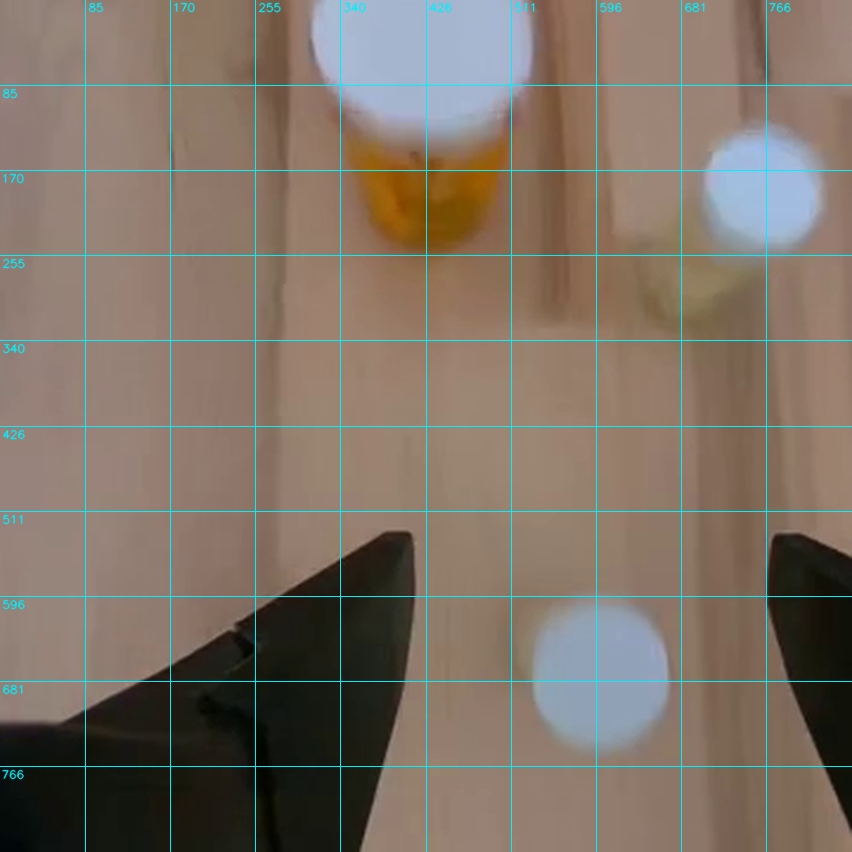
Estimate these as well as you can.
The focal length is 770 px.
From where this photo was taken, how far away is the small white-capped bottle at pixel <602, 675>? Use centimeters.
14.2
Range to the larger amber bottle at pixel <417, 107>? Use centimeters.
15.2
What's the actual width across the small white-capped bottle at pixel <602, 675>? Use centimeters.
2.6
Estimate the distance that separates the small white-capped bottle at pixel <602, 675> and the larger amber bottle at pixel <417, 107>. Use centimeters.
11.5
